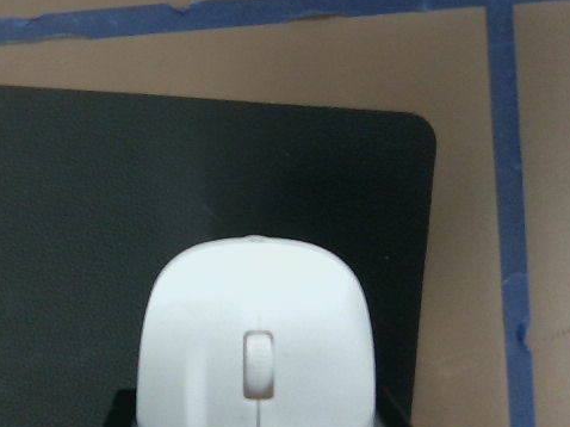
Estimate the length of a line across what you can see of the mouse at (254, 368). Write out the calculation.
True span ~ 5.6 cm
Edges: (138, 368), (373, 368)
Span in the image = 373 - 138 = 235 px
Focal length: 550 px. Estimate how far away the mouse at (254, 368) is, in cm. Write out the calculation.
Depth = focal length * true span / span in the image = 550 * 5.6 / 235 = 13.1 cm
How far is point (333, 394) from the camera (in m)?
0.13
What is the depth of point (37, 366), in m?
0.20
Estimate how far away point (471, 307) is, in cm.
20.3
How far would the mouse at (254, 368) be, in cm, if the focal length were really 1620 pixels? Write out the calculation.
Depth = focal length * true span / span in the image = 1620 * 5.6 / 235 = 38.6 cm
